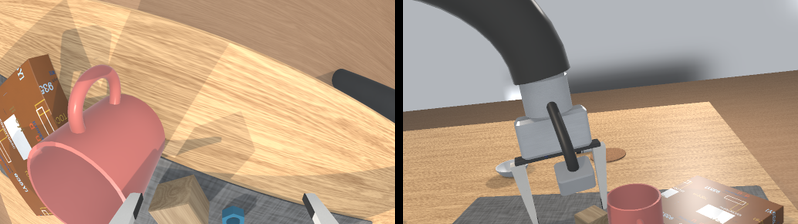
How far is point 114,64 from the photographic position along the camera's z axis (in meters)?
0.193

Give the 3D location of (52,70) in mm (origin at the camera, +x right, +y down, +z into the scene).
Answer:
(-156, -44, 195)

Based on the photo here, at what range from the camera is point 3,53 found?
19.9 centimetres

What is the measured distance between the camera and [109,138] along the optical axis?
0.132 meters

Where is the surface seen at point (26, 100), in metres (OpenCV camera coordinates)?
(-0.180, -0.012, 0.178)

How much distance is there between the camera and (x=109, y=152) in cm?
12.3

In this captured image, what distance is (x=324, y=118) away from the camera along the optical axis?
19.2cm

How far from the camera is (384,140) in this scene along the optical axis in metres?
0.192

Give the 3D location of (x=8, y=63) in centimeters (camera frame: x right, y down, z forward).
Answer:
(-25.0, -6.3, 20.4)

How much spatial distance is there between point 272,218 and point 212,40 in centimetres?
22.1

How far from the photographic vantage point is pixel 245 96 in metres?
0.192

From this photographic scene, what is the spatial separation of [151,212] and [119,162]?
0.095 m

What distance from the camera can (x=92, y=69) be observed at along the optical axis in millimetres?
128

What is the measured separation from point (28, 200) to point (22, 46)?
222 millimetres

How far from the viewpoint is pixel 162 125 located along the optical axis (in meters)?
0.210

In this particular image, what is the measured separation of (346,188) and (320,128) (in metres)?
0.107

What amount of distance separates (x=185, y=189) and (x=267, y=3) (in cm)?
71.1
